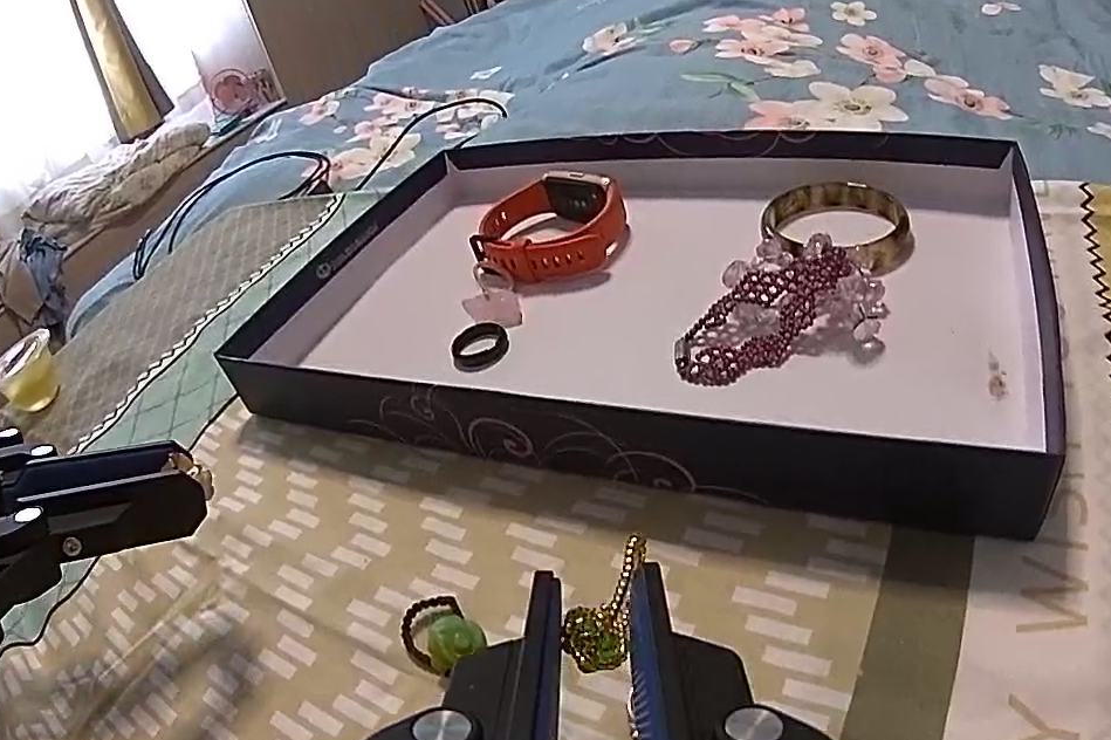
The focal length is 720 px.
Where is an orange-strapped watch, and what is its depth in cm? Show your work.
Position in the image: (562, 194)
Edge pixels: (471, 242), (626, 211)
Size in pixels = sqrt((626 - 471)^2 + (242 - 211)^2) = 158 px
Actual size: about 6.9 cm
Distance = focal length * actual size / size in pixels = 720 * 6.9 / 158 = 31.4 cm
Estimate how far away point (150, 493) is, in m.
0.16
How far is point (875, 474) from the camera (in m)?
0.17
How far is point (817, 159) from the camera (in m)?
0.30
